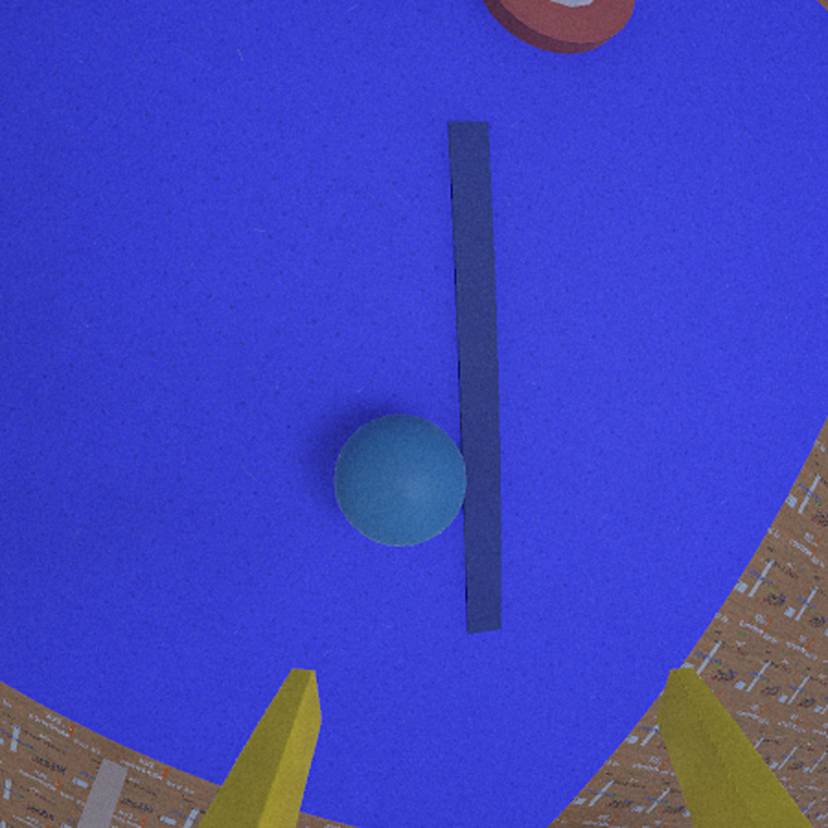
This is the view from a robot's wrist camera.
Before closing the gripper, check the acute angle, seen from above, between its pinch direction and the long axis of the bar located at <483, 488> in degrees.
87

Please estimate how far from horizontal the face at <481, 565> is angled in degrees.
0

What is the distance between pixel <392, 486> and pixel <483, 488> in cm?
8

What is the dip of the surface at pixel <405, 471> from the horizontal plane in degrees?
24

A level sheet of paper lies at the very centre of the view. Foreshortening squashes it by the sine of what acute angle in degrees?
76

